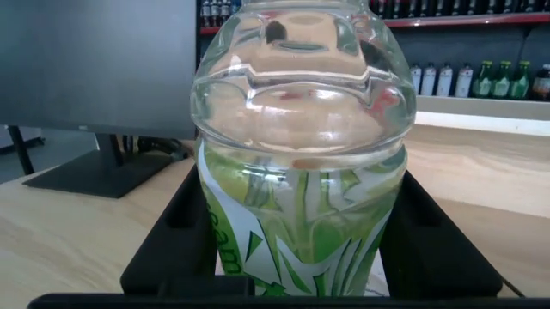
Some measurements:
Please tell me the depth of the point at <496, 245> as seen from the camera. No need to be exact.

39 centimetres

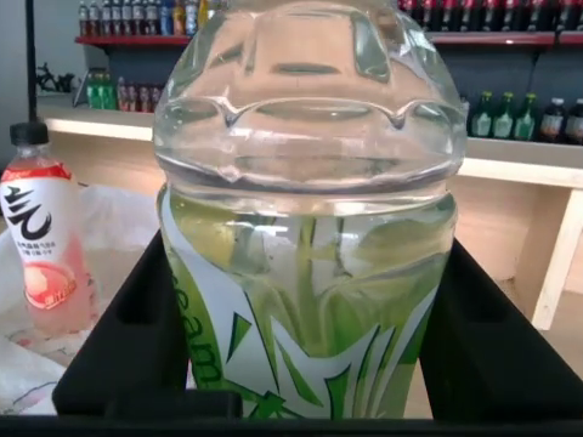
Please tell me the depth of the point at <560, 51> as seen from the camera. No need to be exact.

166 centimetres

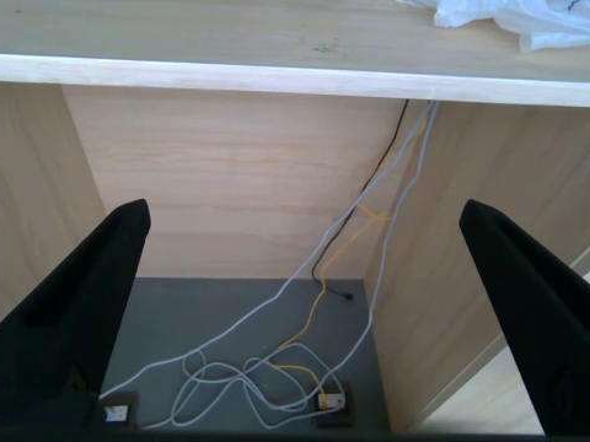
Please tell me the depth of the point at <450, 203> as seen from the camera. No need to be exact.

78 centimetres

